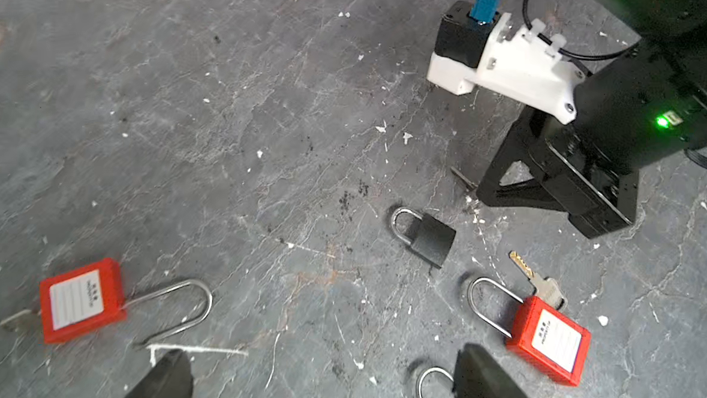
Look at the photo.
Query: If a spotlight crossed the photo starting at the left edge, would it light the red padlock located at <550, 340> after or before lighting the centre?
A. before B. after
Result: B. after
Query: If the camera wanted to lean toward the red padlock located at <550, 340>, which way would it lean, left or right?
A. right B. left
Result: A. right
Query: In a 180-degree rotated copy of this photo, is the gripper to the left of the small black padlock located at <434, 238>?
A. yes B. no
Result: B. no
